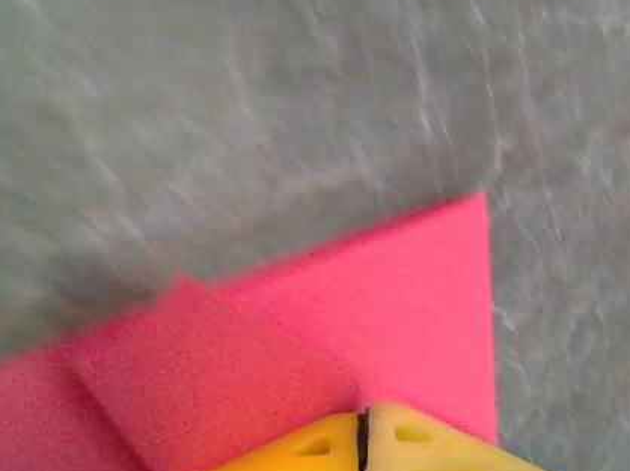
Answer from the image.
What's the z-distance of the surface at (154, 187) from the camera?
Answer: It's 7.1 centimeters away.
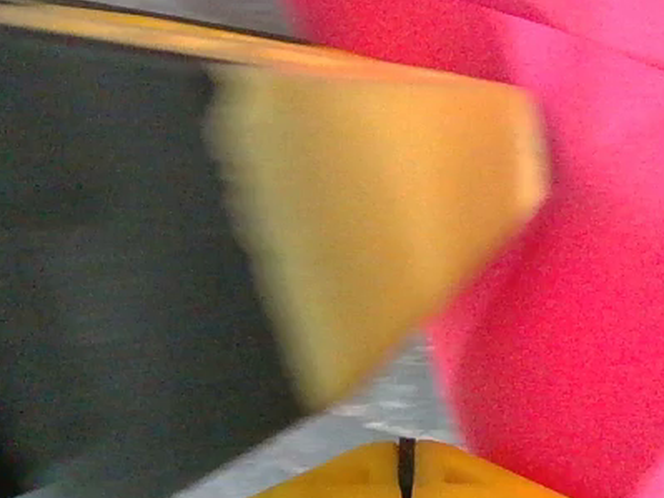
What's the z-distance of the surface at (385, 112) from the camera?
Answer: It's 6.3 centimeters away.
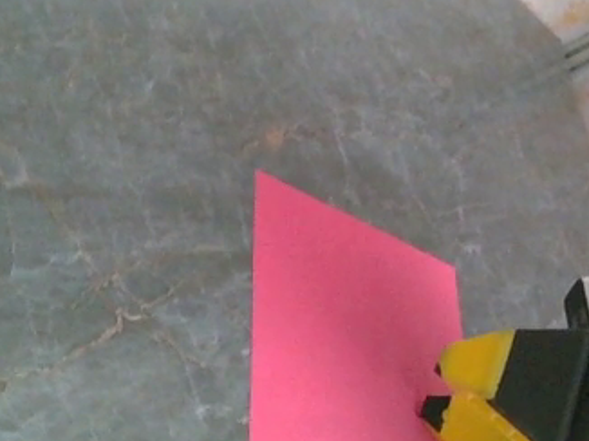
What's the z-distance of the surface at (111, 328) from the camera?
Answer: It's 29.3 centimeters away.
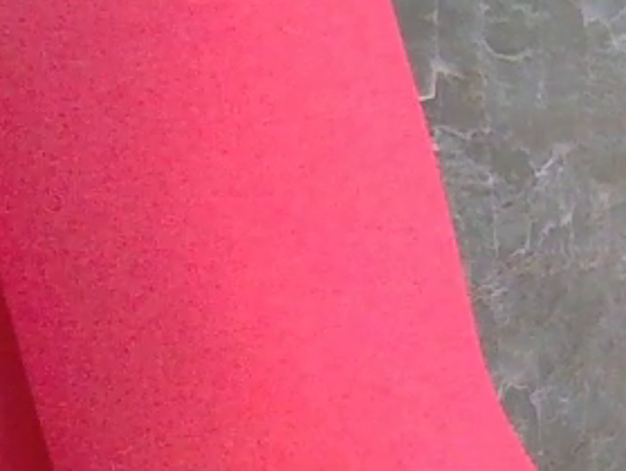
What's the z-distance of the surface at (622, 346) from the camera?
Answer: It's 20.8 centimeters away.
